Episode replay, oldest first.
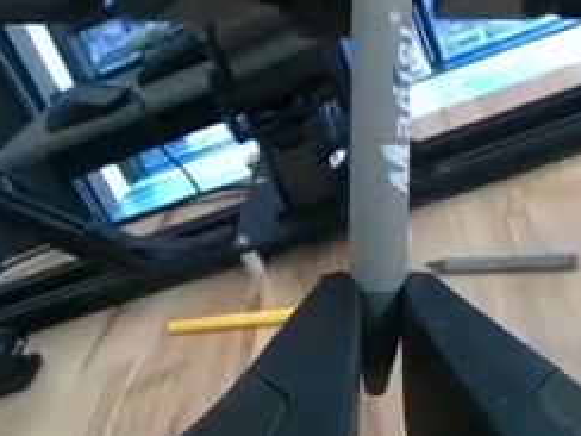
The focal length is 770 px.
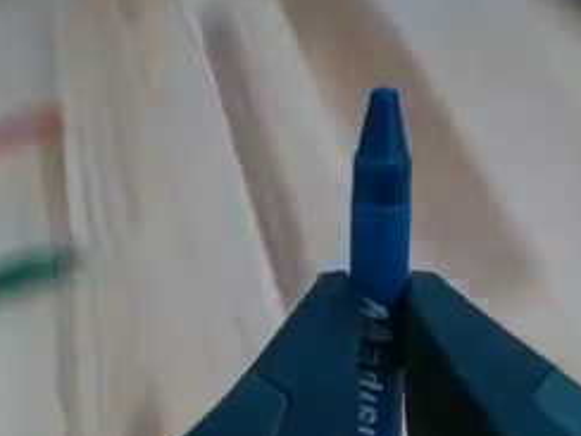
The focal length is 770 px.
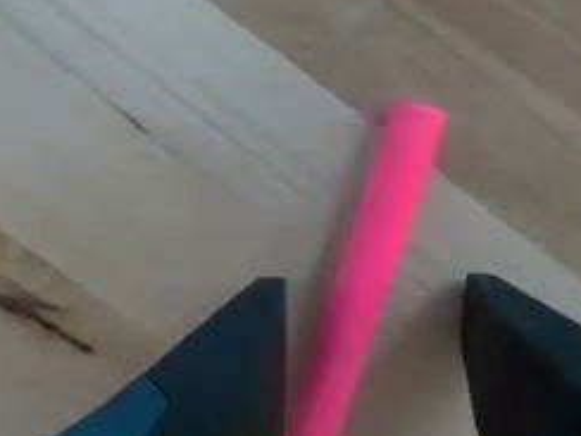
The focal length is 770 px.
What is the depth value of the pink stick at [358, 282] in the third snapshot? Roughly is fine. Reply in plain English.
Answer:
From the lens, the pink stick at [358, 282] in the third snapshot is about 11 cm away.
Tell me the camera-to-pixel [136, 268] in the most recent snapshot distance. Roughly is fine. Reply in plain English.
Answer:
Pixel [136, 268] in the most recent snapshot lies at roughly 11 cm from the camera.
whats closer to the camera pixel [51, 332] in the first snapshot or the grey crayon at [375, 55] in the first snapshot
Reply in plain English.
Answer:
Out of pixel [51, 332] in the first snapshot and the grey crayon at [375, 55] in the first snapshot, closest to the camera is the grey crayon at [375, 55] in the first snapshot.
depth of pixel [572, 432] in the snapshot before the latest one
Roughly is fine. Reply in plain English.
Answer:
The camera sees pixel [572, 432] in the snapshot before the latest one at a depth of 6 cm.
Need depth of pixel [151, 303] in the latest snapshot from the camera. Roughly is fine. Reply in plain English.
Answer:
Pixel [151, 303] in the latest snapshot has a depth from the camera of 11 cm.
